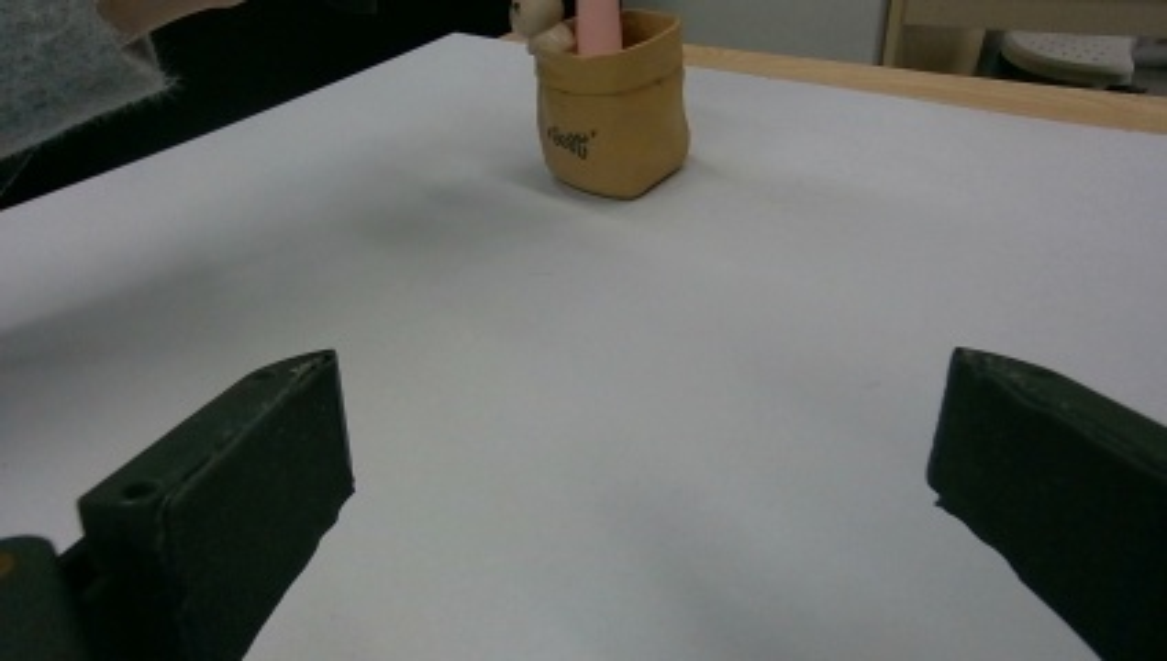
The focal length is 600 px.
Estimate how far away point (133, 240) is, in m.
0.394
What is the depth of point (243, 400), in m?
0.072
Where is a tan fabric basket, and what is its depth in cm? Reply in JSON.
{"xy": [615, 125], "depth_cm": 29.5}
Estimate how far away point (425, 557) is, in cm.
18.0
